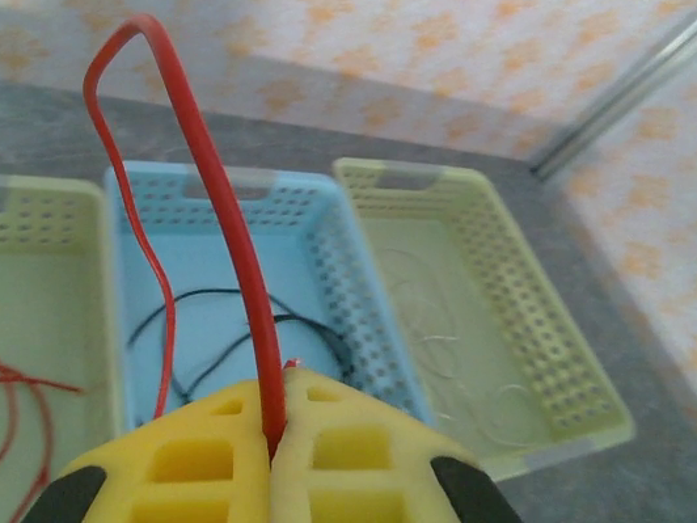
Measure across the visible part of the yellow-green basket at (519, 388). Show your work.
True size ≈ 29.5 cm
Opposite edges: (379, 162), (557, 460)
Size in pixels = √((557 - 379)² + (460 - 162)²) = 347 px
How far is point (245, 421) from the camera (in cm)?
7.3
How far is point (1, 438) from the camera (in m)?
0.326
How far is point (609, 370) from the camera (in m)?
0.598
